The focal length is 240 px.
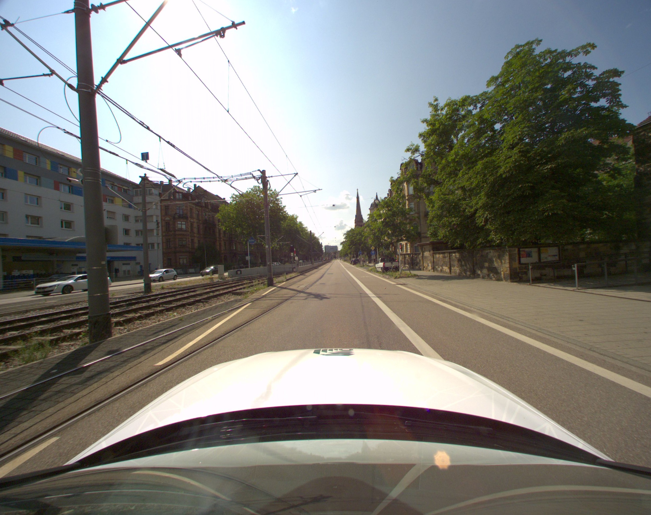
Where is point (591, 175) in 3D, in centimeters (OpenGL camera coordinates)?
(1186, 360, -1108)

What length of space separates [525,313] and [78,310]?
1598 centimetres

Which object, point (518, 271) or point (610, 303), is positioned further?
point (518, 271)

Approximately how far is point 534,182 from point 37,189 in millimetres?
55296

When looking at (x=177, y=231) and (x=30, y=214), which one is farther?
(x=177, y=231)

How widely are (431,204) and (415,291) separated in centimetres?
999

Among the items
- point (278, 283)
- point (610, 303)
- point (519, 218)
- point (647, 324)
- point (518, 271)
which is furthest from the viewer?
point (278, 283)

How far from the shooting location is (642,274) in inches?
385

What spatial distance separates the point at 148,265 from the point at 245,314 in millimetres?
54735

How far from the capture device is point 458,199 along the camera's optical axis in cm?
1531

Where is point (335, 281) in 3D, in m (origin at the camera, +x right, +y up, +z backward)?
(0.39, -1.73, -17.09)

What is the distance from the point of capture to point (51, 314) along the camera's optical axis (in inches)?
368

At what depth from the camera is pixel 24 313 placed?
10.1m

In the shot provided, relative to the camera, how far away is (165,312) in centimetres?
868

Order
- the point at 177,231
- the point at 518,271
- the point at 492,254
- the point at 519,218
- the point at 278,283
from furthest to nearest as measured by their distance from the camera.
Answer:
1. the point at 177,231
2. the point at 278,283
3. the point at 492,254
4. the point at 518,271
5. the point at 519,218

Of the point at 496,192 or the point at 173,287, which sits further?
the point at 173,287

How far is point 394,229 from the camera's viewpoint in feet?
61.3

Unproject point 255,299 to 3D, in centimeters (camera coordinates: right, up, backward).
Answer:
(-309, -176, -1001)

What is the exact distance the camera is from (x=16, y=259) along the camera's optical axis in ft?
103

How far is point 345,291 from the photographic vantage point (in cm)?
1134

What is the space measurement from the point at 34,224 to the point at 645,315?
183ft

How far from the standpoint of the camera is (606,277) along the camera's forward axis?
33.0 ft

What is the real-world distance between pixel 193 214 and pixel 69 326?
181ft
